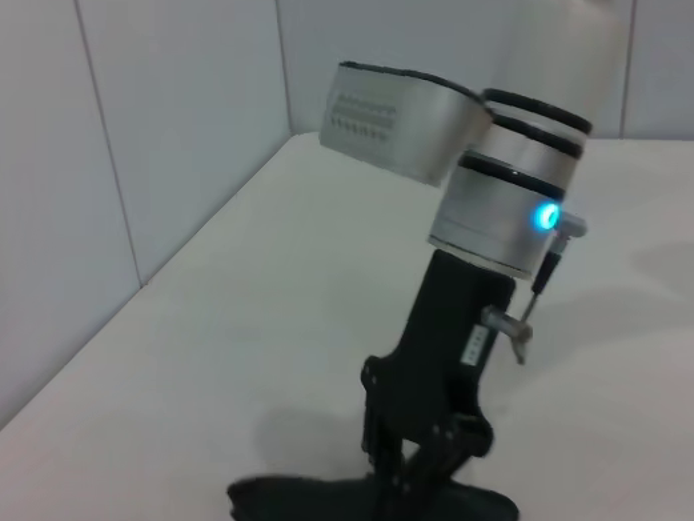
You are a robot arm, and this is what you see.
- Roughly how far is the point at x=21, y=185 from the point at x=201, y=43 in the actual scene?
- 11.0 inches
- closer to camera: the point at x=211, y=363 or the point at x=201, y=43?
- The point at x=211, y=363
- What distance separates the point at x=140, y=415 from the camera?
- 22.0 inches
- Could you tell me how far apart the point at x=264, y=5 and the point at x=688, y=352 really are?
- 22.5 inches
